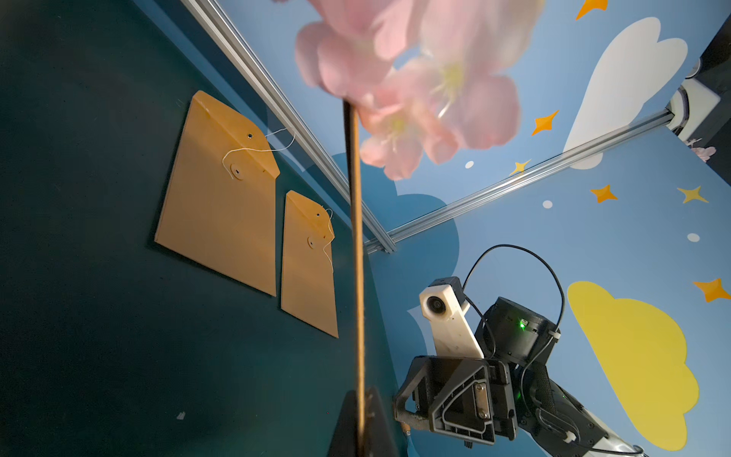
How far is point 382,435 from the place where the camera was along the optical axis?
0.232 feet

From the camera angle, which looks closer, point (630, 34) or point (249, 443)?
point (249, 443)

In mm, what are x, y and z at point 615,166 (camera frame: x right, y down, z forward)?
(720, -219, 721)

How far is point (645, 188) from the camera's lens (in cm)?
67.8

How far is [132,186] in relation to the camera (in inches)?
9.50

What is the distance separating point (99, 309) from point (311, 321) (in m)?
0.276

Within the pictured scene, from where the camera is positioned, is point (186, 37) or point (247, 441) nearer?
point (247, 441)

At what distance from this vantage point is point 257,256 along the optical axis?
1.197 feet

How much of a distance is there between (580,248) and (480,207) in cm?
27.7

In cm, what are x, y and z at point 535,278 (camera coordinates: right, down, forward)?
(48.6, 7.8, 71.2)

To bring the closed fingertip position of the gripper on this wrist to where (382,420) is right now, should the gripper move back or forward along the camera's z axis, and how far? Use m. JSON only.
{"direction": "back", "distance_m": 0.018}

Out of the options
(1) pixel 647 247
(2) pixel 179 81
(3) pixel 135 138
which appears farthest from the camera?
(1) pixel 647 247

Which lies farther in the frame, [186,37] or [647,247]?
[647,247]

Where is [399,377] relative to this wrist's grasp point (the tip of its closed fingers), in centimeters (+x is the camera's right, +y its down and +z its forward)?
(11.6, 30.8, 66.6)

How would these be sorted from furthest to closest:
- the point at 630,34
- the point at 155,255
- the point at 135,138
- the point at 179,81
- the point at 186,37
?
the point at 630,34
the point at 186,37
the point at 179,81
the point at 135,138
the point at 155,255

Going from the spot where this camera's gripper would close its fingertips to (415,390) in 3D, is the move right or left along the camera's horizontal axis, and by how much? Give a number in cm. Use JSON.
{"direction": "right", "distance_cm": 5.5}

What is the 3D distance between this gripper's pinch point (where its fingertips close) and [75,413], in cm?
20.0

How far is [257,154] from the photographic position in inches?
17.21

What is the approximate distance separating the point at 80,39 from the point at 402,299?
0.798m

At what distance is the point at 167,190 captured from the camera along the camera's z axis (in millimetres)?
270

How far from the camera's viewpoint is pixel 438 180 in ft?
2.521

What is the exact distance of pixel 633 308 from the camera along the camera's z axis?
2.002ft

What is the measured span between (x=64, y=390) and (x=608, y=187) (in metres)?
1.064

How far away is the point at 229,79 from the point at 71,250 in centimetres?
35.6

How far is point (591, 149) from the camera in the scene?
74.7cm

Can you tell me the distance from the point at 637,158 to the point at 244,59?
995mm

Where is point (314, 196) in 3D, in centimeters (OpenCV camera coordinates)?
(-11.4, -12.0, 63.3)
